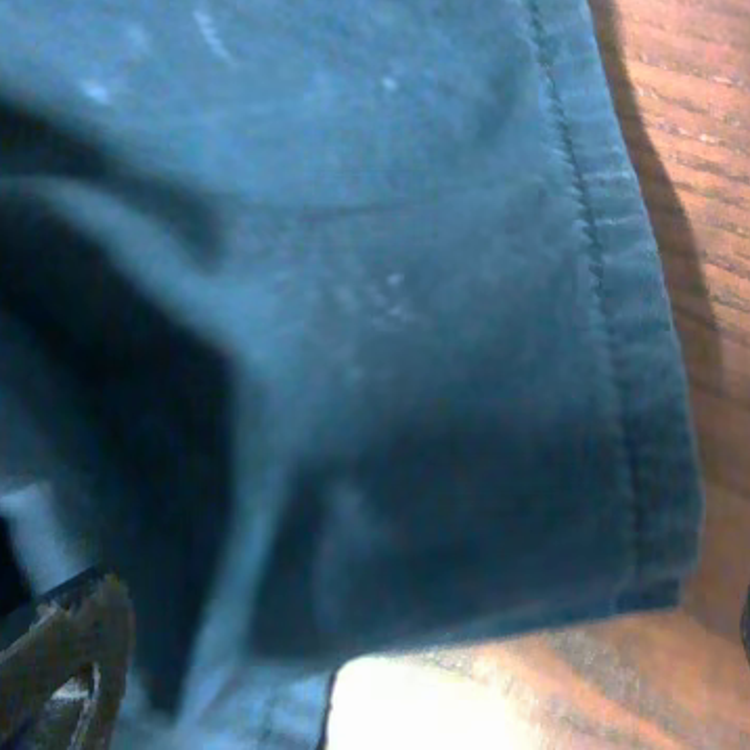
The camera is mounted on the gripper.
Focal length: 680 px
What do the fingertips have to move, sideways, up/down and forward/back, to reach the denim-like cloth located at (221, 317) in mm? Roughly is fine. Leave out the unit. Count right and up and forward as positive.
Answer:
(-47, 19, 71)
